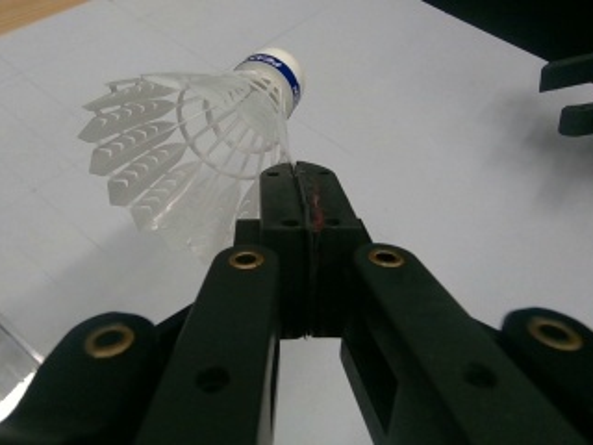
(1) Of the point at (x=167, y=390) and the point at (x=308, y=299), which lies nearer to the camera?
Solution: the point at (x=167, y=390)
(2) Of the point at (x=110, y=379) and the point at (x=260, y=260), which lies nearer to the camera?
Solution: the point at (x=110, y=379)
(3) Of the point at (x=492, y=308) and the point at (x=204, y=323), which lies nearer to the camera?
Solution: the point at (x=204, y=323)
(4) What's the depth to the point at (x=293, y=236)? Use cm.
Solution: 8.9 centimeters
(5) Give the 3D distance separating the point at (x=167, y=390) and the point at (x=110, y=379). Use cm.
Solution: 0.9 centimeters
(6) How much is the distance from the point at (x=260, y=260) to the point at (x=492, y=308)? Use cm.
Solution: 39.8 centimeters
